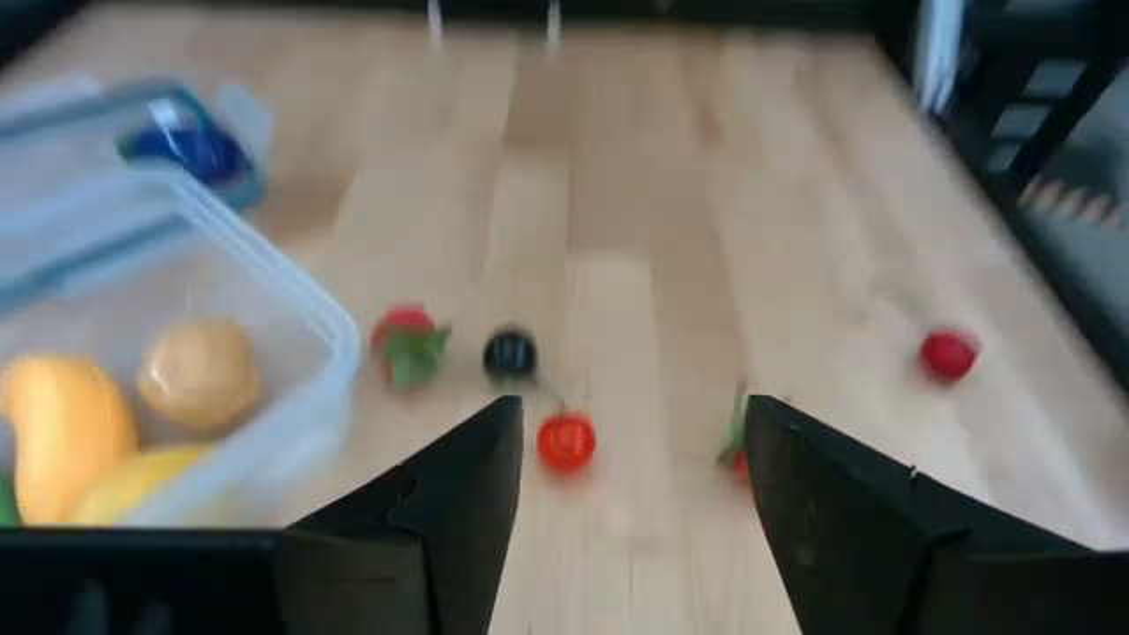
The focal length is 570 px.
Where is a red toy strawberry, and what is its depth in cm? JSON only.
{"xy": [410, 341], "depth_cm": 25.1}
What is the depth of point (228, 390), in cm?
22.5
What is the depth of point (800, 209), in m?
0.377
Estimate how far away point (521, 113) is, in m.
0.428
